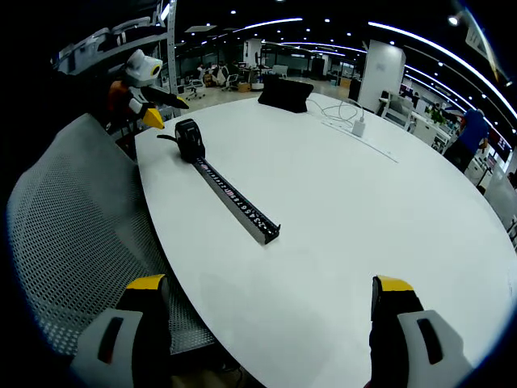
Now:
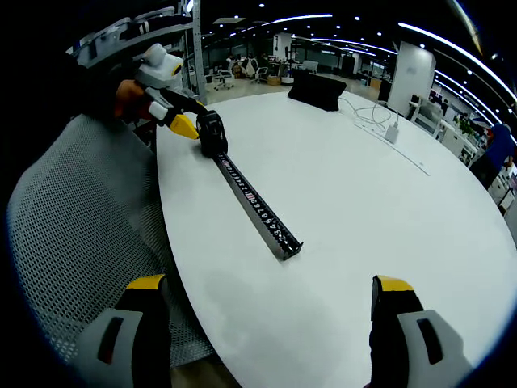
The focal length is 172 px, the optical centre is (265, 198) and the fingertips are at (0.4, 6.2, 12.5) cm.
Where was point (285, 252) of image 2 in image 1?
[266, 235]
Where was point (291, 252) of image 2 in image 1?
[270, 235]
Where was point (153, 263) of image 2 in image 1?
[142, 269]
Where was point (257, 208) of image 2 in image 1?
[236, 201]
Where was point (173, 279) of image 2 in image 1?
[170, 278]
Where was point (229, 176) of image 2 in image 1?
[208, 177]
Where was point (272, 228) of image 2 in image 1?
[252, 217]
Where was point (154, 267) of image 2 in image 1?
[143, 274]
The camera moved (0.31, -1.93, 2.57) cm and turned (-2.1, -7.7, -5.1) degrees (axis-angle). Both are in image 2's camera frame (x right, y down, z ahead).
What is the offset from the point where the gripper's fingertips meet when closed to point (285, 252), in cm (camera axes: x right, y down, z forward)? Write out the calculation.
In image 1: (266, 235)
Lens distortion: too large to triangulate
Depth by eye ≈ 18.6 cm
Right of the camera ≈ 2.3 cm
Down from the camera ≈ 6.1 cm
Offset = (right, down, depth) − fingertips = (2.3, 6.1, 18.6) − (0.4, 6.2, 12.5) = (1.9, -0.1, 6.1) cm
Between the fingers? no
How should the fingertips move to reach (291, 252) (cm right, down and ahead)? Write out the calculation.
In image 1: (270, 235)
Lens distortion: small
Corrected for the turn = (270, 235) rotated by (2.1, 7.7, 5.1) degrees = (290, 230)
Disparity in y = 230 − 252 = -22 px
Pixels from centre = 230 − 198 = 32 px
Depth = (focal length × move down − pixels from centre × move ahead) / disparity = (172 × (-1.93) − 32 × 2.57) / (-22) = (-331.96 − 82.24) / (-22) = -414.2 / (-22) = 18.8 cm
Right of the camera ≈ 2.9 cm
Down from the camera ≈ 6.1 cm
Offset = (right, down, depth) − fingertips = (2.9, 6.1, 18.8) − (0.4, 6.2, 12.5) = (2.5, -0.1, 6.3) cm
Between the fingers? no
